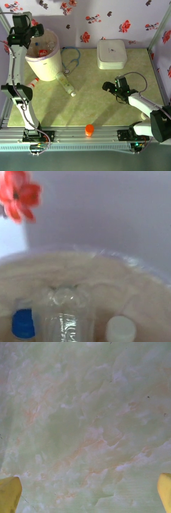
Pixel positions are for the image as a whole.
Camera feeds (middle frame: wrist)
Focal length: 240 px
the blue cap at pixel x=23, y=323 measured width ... 2.4 centimetres
